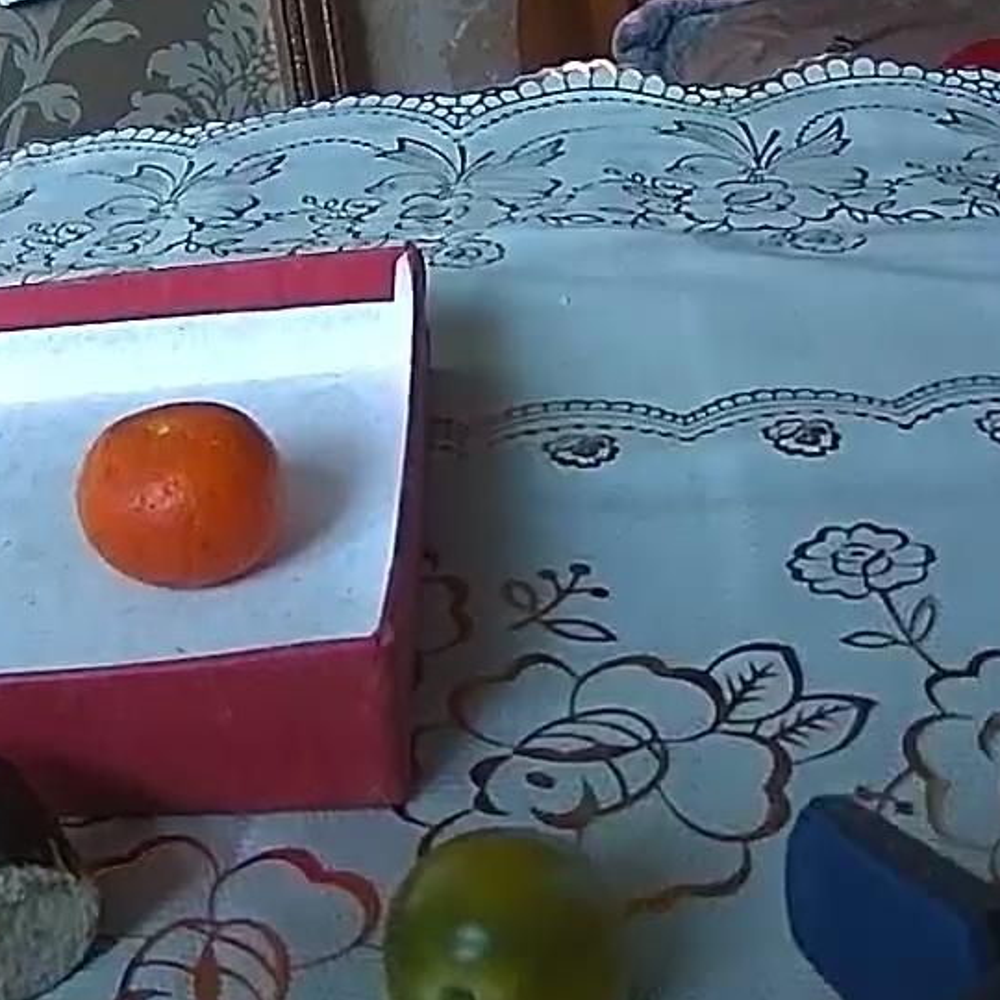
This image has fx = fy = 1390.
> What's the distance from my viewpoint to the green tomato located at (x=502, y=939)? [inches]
6.3 in
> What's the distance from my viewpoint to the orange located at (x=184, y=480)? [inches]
10.9 in
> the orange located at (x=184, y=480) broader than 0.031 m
yes
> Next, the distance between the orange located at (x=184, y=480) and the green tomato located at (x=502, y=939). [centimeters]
13.8 cm
